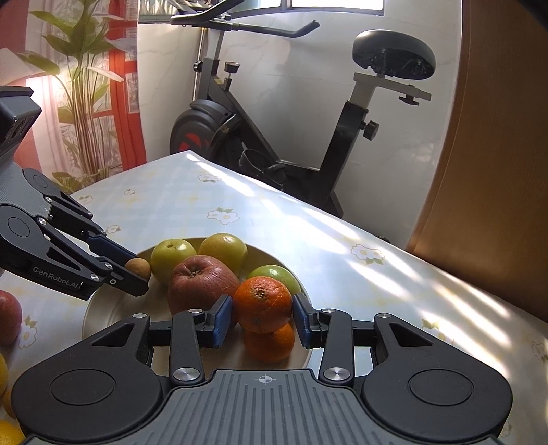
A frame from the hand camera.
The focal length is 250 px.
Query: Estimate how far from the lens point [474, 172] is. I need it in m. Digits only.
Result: 0.233
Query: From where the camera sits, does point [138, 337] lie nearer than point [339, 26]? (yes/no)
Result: yes
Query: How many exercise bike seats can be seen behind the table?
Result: There is one exercise bike seat.
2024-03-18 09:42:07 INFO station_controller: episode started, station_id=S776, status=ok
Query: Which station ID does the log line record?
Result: The station ID recorded is S776.
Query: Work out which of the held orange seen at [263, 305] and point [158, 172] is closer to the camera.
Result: held orange seen at [263, 305]
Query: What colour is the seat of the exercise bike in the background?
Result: Black
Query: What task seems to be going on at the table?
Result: Picking up or placing fruit
